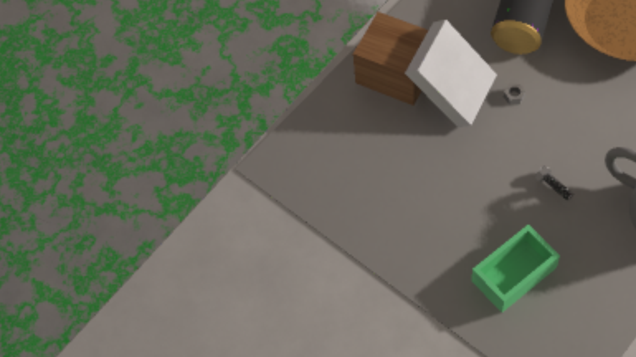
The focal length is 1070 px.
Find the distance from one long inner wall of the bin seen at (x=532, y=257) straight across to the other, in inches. 1.3 inches.
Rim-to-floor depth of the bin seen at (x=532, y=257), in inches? 0.9 inches.
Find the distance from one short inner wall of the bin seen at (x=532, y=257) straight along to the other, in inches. 2.4 inches.
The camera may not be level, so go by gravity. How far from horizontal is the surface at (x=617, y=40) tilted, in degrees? 0 deg.
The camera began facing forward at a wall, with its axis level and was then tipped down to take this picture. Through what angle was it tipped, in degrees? 61 deg.
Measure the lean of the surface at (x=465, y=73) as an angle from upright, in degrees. 44 deg.
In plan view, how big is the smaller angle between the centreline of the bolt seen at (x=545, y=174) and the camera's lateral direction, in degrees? 49 deg.
